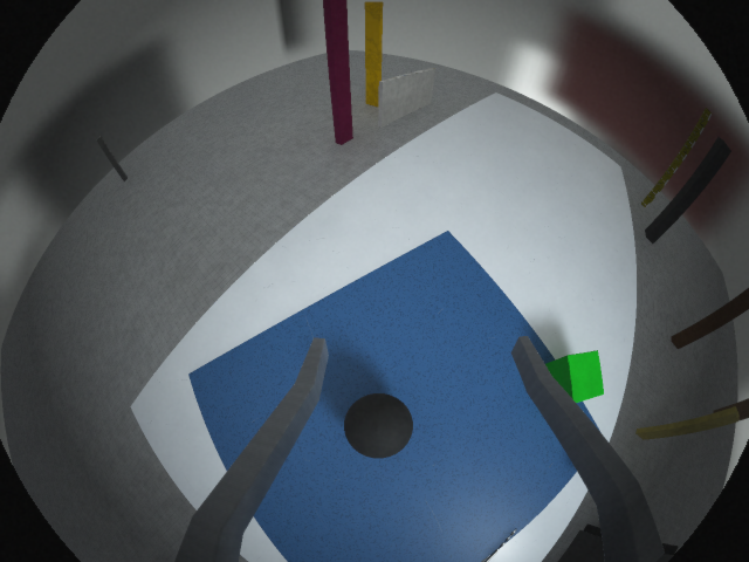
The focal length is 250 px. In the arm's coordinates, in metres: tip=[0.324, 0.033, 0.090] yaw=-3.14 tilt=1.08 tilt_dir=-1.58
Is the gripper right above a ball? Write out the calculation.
Ball: at (378, 425)
Going straight down, the gripper lands at: (393, 385)
Gap right in the picture ≈ -0.014 m
Gap up in the picture ≈ -0.035 m
Picture right, in the arm's axes = (cos(yaw), sin(yaw)) = (cos(-3.14), sin(-3.14)) = (-1.000, -0.002)
Picture up, in the arm's axes = (-sin(yaw), cos(yaw)) = (0.002, -1.000)
Move = gap right × picture right + gap up × picture up = -0.014 × (-1.000, -0.002) + (-0.035) × (0.002, -1.000) = (0.014, 0.035) m
New position = tip + move = (0.324, 0.033) + (0.014, 0.035) = (0.338, 0.068) m
Length of the move = √(0.014² + 0.035²) = 0.038 m
Lined up (within 0.02 m)? 0.038 ≥ 0.02, so no
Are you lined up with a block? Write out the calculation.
Block: at (578, 375)
Going straight down, the gripper lands at: (393, 385)
Gap right in the picture ≈ 0.186 m
Gap up in the picture ≈ -0.010 m (measured parallel to the ground, though from here the point appears above the landing spot)
Picture right, in the arm's axes = (cos(yaw), sin(yaw)) = (cos(-3.14), sin(-3.14)) = (-1.000, -0.002)
Picture up, in the arm's axes = (-sin(yaw), cos(yaw)) = (0.002, -1.000)
Move = gap right × picture right + gap up × picture up = 0.186 × (-1.000, -0.002) + (-0.010) × (0.002, -1.000) = (-0.186, 0.010) m
New position = tip + move = (0.324, 0.033) + (-0.186, 0.010) = (0.138, 0.043) m
Length of the move = √((-0.186)² + 0.010²) = 0.186 m
Lined up (within 0.02 m)? 0.186 ≥ 0.02, so no
